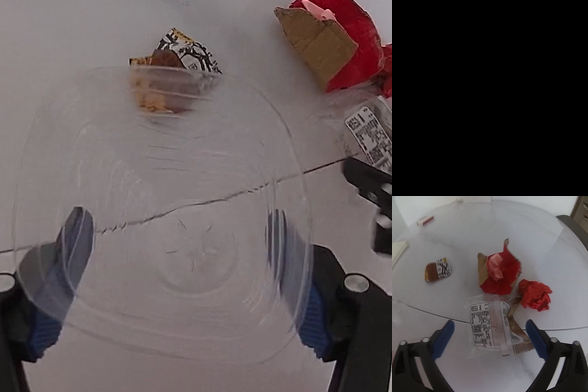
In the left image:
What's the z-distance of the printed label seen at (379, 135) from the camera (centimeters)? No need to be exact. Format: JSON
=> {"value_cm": 22}
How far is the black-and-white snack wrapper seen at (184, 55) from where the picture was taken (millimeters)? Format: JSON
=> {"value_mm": 222}
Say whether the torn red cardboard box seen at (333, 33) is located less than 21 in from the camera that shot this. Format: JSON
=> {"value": true}
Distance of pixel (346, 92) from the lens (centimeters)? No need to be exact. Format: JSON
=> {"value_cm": 27}
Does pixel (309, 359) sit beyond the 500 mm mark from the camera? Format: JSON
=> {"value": false}
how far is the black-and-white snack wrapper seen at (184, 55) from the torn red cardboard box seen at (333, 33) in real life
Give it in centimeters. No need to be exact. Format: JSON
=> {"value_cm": 11}
